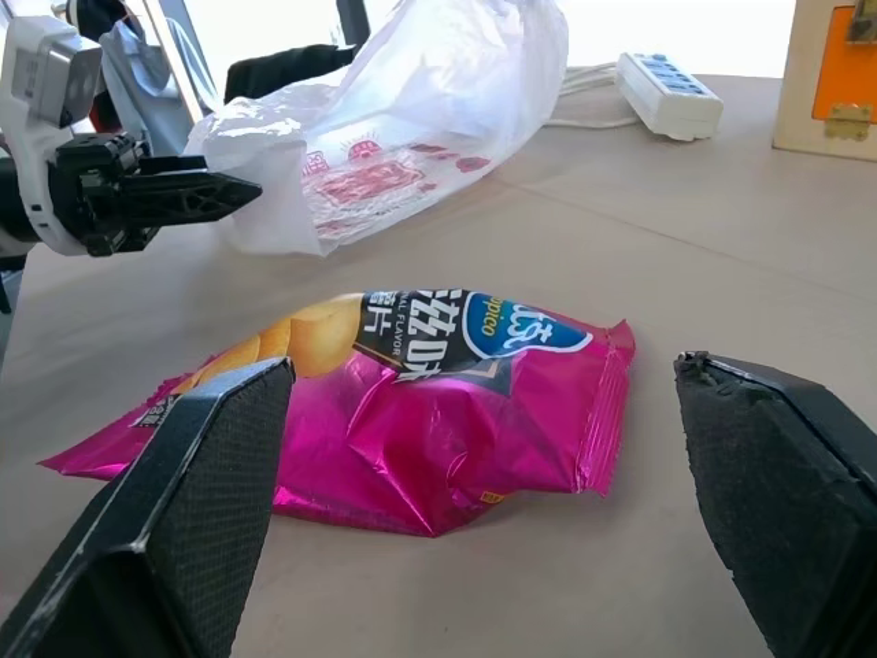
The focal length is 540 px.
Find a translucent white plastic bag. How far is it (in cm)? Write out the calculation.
Location: (351, 150)
Opposite edges: (355, 62), (438, 200)
Size in the image = sqrt((438 - 355)^2 + (200 - 62)^2) = 161 px
Real size: about 11.6 cm
Depth = focal length * real size / size in the image = 540 * 11.6 / 161 = 38.9 cm
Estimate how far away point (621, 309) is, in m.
0.27
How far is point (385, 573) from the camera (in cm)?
16.4
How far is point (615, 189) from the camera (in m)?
0.40
